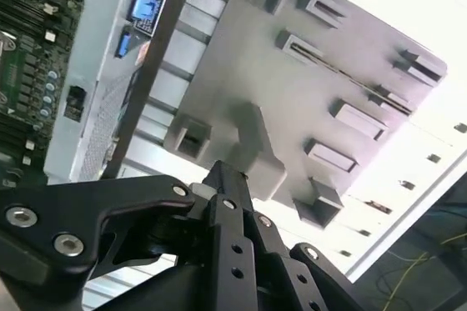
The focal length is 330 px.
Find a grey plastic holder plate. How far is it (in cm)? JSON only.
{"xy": [243, 67], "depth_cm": 32.0}
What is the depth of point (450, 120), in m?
0.35
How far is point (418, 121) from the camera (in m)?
0.35
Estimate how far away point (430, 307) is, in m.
1.66
